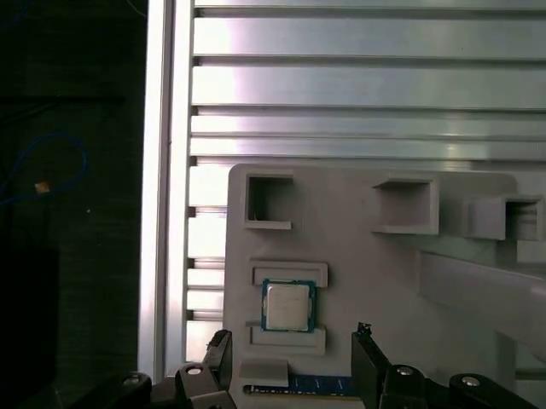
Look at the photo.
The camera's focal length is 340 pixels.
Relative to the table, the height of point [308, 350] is 0.019 metres.
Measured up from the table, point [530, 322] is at 0.132 metres.
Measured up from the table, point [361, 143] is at 0.000 metres.
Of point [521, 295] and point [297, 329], point [297, 329] is lower.
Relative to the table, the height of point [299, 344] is 0.019 metres.
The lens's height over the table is 0.264 metres.
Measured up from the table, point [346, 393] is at 0.029 metres.
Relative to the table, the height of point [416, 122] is 0.000 metres.
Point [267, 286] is 0.021 metres above the table.
